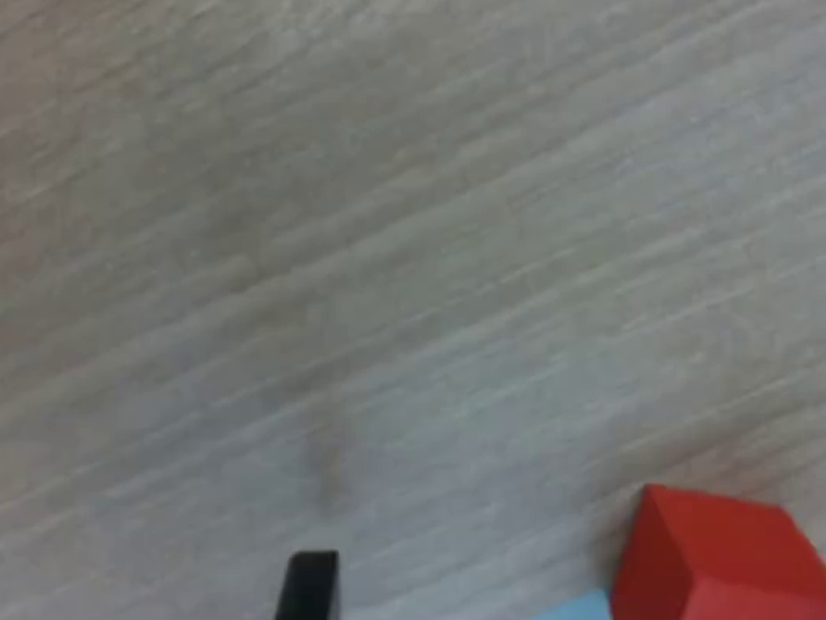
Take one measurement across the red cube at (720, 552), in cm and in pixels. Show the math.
Physical size ≈ 3.1 cm
Edges: (622, 552), (815, 552)
Size in the image = 815 − 622 = 193 px
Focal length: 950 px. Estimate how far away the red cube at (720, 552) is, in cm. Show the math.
Distance = focal length × physical size / size in the image = 950 × 3.1 / 193 = 15.3 cm
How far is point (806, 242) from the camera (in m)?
0.15
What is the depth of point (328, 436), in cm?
15.8
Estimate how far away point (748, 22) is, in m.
0.14
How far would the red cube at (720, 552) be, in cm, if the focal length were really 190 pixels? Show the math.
Distance = focal length × physical size / size in the image = 190 × 3.1 / 193 = 3.1 cm
